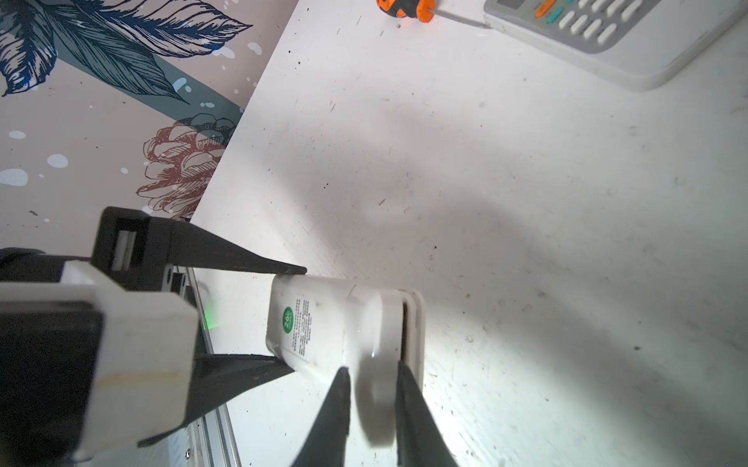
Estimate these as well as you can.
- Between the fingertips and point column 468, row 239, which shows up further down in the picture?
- the fingertips
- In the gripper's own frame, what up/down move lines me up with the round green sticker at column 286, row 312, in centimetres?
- down 3 cm
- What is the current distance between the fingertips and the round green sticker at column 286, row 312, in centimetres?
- 9 cm
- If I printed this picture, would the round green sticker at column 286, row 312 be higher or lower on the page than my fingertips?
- higher
